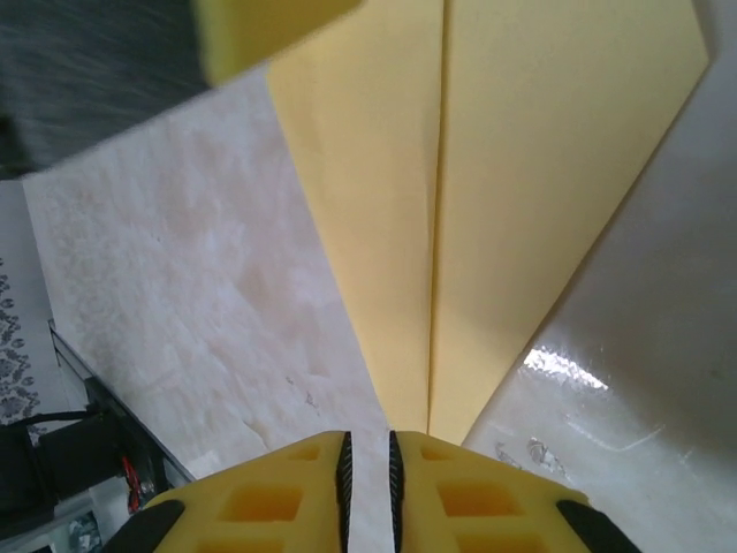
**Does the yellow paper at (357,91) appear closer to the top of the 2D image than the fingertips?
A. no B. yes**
B

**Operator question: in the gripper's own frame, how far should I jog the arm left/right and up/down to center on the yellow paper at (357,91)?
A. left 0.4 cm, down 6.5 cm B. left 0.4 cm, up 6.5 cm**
B

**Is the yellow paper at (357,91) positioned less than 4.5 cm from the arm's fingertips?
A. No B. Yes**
A

